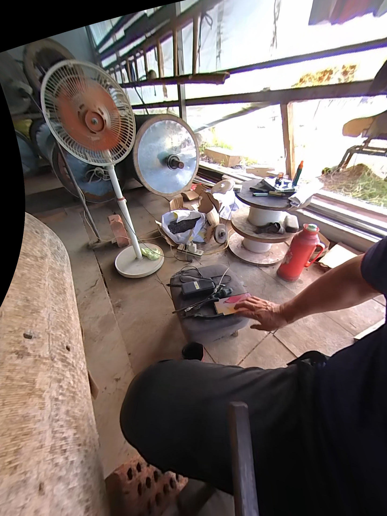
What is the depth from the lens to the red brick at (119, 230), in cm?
127.9
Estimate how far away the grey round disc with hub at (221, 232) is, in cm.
131.4
